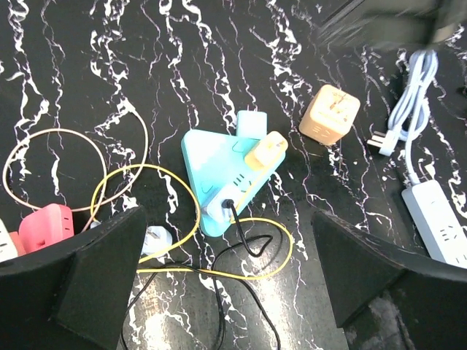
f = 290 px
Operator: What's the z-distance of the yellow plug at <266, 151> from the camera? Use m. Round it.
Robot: 0.33 m
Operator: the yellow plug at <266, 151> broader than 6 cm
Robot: no
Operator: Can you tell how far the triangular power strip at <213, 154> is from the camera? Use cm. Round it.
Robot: 36 cm
